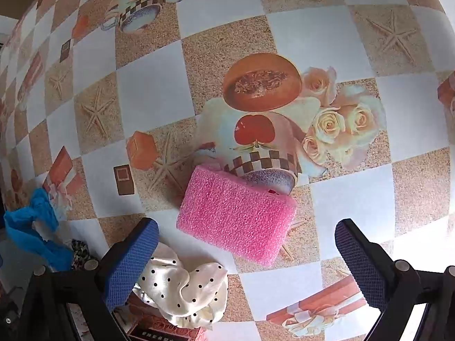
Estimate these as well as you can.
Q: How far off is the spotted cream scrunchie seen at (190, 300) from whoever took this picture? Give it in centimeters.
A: That's 12 cm.
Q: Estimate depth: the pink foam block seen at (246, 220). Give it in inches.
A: It's about 5 in away.
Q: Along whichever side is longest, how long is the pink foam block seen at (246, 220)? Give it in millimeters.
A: around 68 mm
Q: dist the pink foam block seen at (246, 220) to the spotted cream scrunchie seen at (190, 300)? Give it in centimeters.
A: Estimated: 7 cm.
